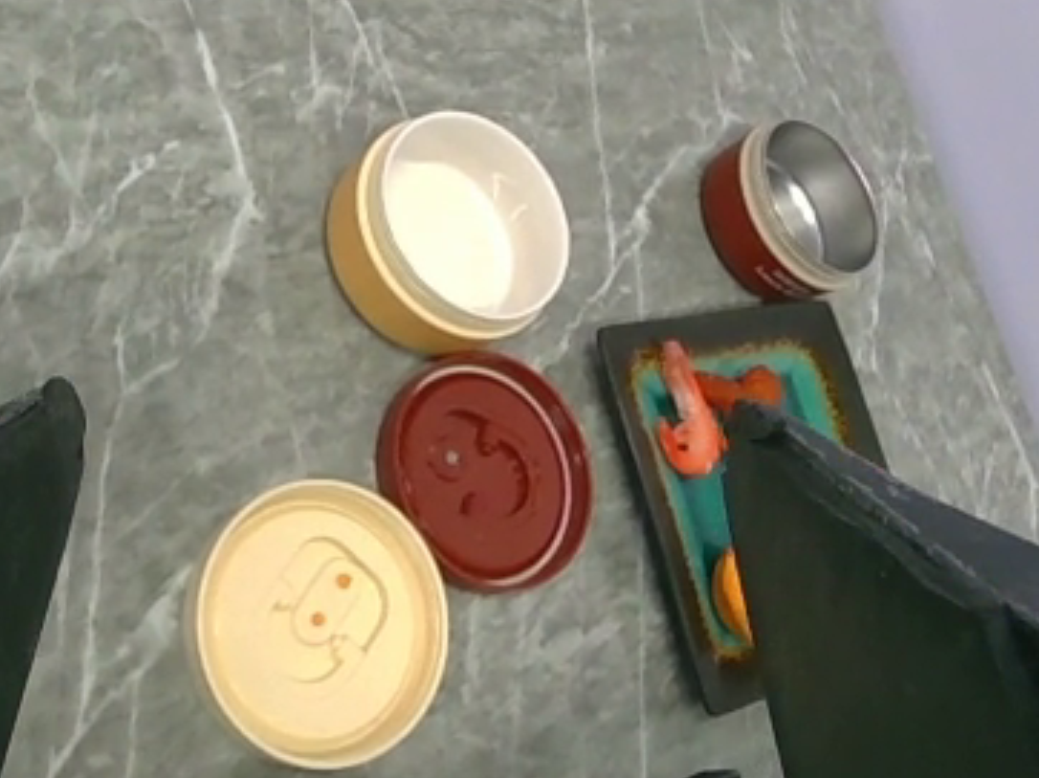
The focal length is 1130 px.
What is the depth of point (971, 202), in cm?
92.9
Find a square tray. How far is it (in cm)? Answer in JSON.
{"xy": [796, 337], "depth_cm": 70.3}
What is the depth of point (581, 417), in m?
0.61
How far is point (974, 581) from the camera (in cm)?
8.6
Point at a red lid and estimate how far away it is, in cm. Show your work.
Location: (483, 452)
Opposite edges: (420, 376), (562, 567)
Size in the image = √((562 − 420)² + (567 − 376)²) = 238 px
Actual size ≈ 11.8 cm
Distance = focal length × actual size / size in the image = 1130 × 11.8 / 238 = 56.0 cm
